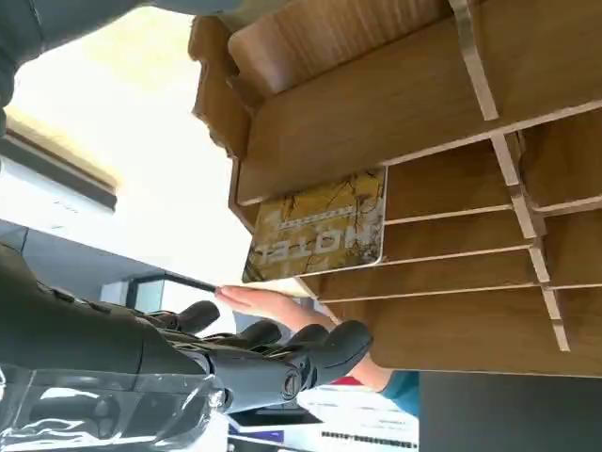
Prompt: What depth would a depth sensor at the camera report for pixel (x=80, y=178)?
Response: ~316 mm

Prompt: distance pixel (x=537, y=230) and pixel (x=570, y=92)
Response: ~59 mm

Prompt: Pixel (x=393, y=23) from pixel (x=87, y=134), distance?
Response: ~221 mm

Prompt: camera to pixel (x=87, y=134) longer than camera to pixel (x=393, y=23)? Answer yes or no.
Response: yes

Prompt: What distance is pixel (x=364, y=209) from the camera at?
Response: ~136 mm

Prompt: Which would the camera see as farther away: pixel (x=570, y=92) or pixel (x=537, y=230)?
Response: pixel (x=537, y=230)

